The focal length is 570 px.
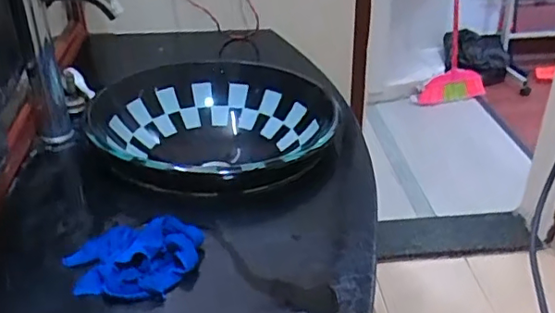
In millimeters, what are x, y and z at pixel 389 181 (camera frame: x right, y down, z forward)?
(449, 102, 2295)

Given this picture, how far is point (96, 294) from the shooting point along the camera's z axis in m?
0.630

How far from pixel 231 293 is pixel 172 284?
2.69 inches

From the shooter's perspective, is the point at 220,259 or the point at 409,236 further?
the point at 409,236

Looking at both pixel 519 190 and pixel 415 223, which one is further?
pixel 519 190

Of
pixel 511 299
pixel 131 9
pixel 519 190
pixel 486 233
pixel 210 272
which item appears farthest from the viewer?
pixel 519 190

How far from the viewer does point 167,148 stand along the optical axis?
0.959 metres

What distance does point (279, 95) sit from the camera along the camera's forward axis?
3.462 ft

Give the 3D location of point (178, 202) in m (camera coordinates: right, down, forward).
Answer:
(-0.136, 0.063, 0.791)

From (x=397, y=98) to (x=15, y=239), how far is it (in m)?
1.941

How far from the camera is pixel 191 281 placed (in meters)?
0.671

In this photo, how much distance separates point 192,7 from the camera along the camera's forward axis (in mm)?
1221

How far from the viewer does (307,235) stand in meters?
0.732

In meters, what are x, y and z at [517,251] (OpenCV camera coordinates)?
(0.749, 0.296, 1.791)

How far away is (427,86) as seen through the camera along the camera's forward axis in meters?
2.459

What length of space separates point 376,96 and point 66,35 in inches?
58.23

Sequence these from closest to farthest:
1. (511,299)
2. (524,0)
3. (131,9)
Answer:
(131,9) < (511,299) < (524,0)

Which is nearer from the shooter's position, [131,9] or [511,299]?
[131,9]

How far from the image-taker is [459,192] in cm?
235.2

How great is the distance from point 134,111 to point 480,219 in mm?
1332

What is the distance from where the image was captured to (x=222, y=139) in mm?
1018

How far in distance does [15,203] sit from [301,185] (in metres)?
0.390

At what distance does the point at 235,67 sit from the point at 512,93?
6.155 feet
